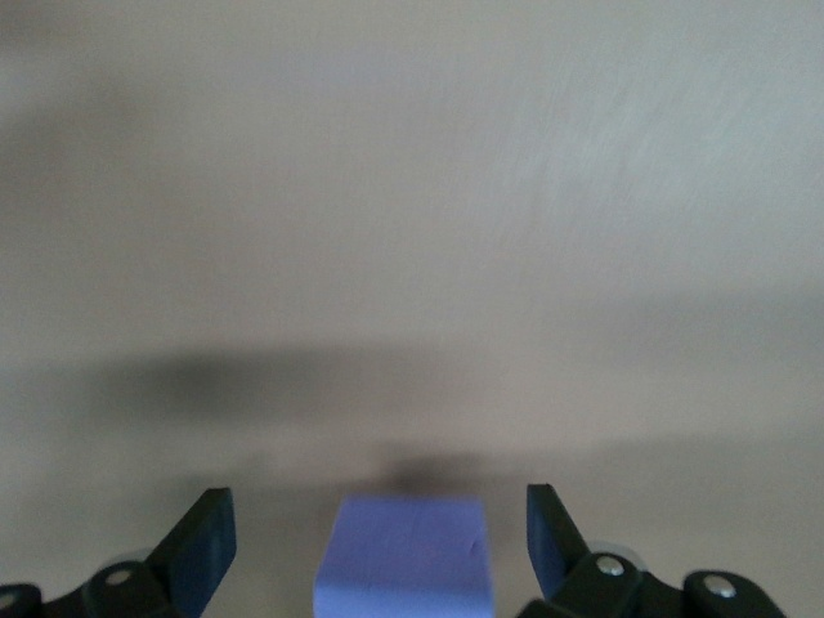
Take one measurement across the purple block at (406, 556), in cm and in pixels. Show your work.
Actual size ≈ 5.1 cm
Edges: (323, 556), (488, 556)
Size in the image = 488 - 323 = 165 px
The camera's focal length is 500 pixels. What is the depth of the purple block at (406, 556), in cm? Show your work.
Distance = focal length × actual size / size in the image = 500 × 5.1 / 165 = 15.5 cm
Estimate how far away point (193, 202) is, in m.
0.206
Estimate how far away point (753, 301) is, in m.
0.197
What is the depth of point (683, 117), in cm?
19.2
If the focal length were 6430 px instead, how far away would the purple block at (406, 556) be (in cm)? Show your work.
Distance = focal length × actual size / size in the image = 6430 × 5.1 / 165 = 198.7 cm
